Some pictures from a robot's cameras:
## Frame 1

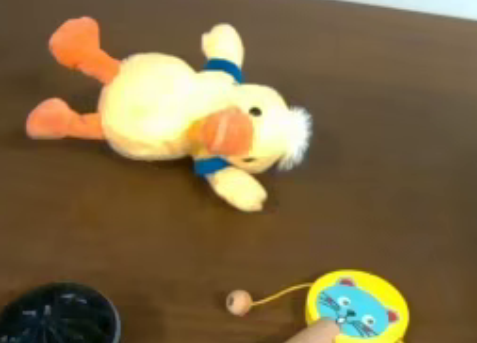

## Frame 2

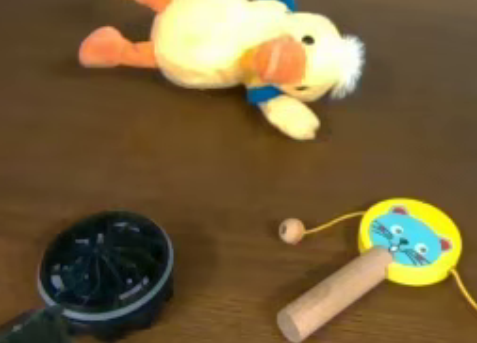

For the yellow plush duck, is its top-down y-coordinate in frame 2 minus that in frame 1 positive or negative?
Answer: negative
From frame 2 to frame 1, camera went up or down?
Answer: up
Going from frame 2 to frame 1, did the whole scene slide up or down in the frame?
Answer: down
